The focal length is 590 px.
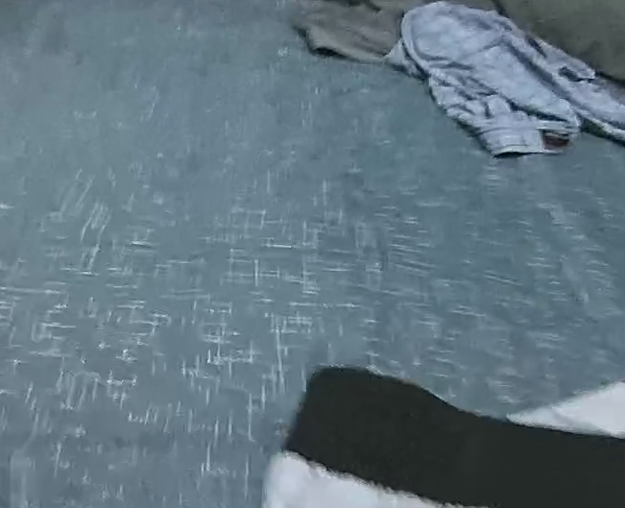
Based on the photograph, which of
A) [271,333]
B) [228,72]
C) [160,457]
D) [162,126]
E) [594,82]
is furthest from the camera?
[594,82]

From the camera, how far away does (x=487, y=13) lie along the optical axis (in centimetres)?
55.5

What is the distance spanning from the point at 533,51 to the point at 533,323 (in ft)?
1.16

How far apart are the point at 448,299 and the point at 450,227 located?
2.48 inches

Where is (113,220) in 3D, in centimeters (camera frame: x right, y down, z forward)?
(-10.3, -2.0, 30.6)

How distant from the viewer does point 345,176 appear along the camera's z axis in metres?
0.37

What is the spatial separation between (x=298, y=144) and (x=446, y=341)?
0.17 metres

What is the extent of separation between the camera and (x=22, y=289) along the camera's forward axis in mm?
261

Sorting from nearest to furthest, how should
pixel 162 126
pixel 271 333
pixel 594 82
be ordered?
pixel 271 333 → pixel 162 126 → pixel 594 82

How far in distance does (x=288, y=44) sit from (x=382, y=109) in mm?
116

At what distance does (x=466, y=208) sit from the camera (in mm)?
379

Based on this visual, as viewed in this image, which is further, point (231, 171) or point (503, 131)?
point (503, 131)

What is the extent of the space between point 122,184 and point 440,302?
0.610 ft

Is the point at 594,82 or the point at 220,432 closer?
the point at 220,432

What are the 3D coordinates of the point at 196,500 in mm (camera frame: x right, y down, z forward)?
(-43, 89, 205)

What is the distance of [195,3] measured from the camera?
20.75 inches

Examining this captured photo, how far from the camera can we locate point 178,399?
235mm

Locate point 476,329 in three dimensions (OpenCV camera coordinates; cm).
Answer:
(8.4, 3.7, 30.1)

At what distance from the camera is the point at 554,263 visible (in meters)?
0.36

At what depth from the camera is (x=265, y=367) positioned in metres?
0.26

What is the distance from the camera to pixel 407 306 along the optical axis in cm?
30.2

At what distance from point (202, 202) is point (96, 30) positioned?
246 mm

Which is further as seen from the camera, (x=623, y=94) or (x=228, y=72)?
(x=623, y=94)
